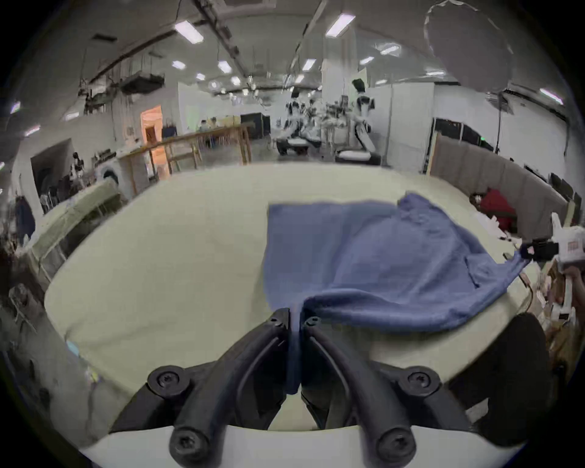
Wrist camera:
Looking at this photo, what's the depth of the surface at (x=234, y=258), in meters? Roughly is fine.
Looks like 0.33 m.
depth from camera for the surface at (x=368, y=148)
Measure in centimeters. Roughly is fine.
Around 232 cm.
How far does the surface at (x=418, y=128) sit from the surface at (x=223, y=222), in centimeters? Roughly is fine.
Best guess: 323 cm.
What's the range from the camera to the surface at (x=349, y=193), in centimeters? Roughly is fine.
The camera is 62 cm from the surface at (x=349, y=193).
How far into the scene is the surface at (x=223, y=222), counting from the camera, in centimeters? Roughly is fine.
The depth is 45 cm.
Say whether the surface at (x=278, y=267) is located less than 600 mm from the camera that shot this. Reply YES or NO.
YES
